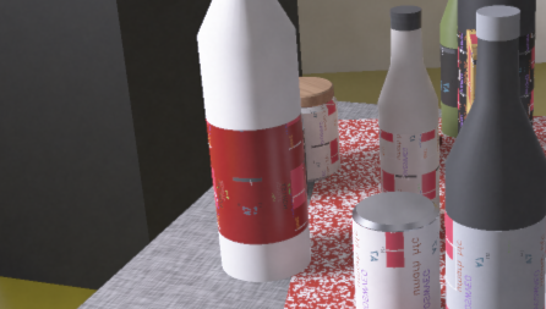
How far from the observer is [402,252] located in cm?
88.3

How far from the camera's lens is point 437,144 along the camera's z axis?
1070 mm

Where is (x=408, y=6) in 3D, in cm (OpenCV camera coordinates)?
(13.0, -14.2, 104.1)

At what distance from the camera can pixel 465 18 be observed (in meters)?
1.199

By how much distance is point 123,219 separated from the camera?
222.2 cm

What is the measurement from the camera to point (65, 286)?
235.6cm

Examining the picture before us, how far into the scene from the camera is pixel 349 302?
3.234 feet

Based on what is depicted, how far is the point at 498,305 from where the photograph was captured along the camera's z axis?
789 mm

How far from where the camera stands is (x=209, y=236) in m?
1.136

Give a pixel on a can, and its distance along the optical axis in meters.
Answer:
[397, 264], 0.888 meters

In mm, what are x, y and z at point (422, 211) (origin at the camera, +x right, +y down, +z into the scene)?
(125, 48, 897)
